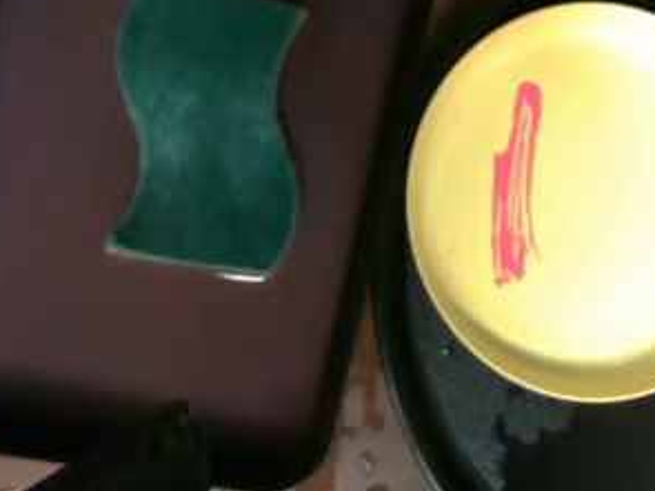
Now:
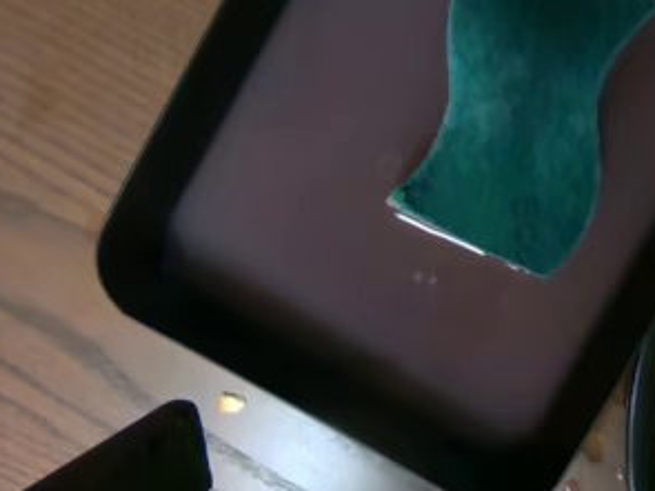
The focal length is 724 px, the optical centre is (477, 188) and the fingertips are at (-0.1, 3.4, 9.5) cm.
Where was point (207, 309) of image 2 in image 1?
out of view
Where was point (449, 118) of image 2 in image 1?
[145, 161]
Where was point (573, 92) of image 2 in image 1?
[248, 108]
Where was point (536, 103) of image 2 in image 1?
[214, 126]
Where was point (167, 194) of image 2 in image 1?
out of view
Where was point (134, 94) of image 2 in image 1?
out of view
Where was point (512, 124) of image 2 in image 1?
[198, 149]
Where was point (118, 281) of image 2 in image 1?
out of view
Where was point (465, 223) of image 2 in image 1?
[181, 246]
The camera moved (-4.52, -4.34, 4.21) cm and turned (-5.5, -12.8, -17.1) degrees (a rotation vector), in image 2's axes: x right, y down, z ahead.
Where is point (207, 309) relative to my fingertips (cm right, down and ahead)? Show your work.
In image 1: out of view, so can't triangulate
Depth by eye: about 28.7 cm
Right of the camera = (x - centre x) * depth / focal length = (207 - 477) * 28.7 / 724 = -10.7 cm
Down from the camera = (y - centre y) * depth / focal length = (309 - 188) * 28.7 / 724 = 4.8 cm
From the fingertips = (right, down, depth) - fingertips = (-10.7, 4.8, 28.7) - (-0.1, 3.4, 9.5) = (-10.6, 1.4, 19.2) cm
Would closing now pinch that exact spot? no
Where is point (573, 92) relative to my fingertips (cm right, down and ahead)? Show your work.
In image 1: (248, 108)
Lens distortion: small
Without the rotation = (248, 108) rotated by (5.5, 12.8, 17.1) degrees = (455, 3)
Shift in x = 455 - 573 = -118 px
Pixels from centre = 455 - 477 = -22 px
Depth = (focal length * move right - pixels from centre * move ahead) / shift = (724 * (-4.52) - (-22) * 4.21) / (-118) = (-3272.48 - (-92.62)) / (-118) = -3179.86 / (-118) = 26.9 cm
Right of the camera = (x - centre x) * depth / focal length = (573 - 477) * 26.9 / 724 = 3.6 cm
Down from the camera = (y - centre y) * depth / focal length = (92 - 188) * 26.9 / 724 = -3.6 cm
From the fingertips = (right, down, depth) - fingertips = (3.6, -3.6, 26.9) - (-0.1, 3.4, 9.5) = (3.7, -7.0, 17.4) cm
Would closing now pinch that exact spot? no
